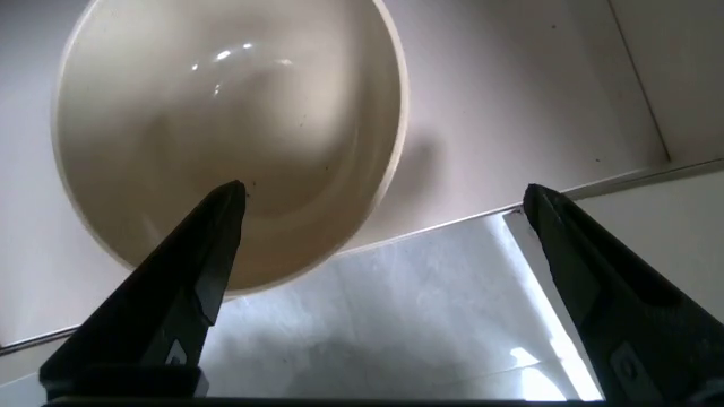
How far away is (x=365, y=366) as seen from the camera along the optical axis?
22.51 inches

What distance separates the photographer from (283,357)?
598 mm

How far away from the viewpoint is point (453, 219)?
20.5cm

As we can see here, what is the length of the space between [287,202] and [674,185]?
0.184m

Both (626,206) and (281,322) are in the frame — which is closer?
(626,206)

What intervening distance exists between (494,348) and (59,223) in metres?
0.534

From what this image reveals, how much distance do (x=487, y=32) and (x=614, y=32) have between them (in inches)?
2.53

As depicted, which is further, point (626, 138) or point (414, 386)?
point (414, 386)

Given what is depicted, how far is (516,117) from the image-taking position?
203 millimetres

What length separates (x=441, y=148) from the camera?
21.0cm

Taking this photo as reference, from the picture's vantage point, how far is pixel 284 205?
0.201 m

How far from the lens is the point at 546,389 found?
20.66 inches

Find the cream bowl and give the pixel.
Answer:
(226,124)

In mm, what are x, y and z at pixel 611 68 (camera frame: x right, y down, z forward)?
(132, -71, 191)

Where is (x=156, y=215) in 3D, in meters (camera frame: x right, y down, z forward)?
(-0.098, 0.006, 0.177)

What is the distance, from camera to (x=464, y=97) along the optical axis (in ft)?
0.689

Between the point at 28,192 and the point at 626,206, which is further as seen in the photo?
the point at 28,192
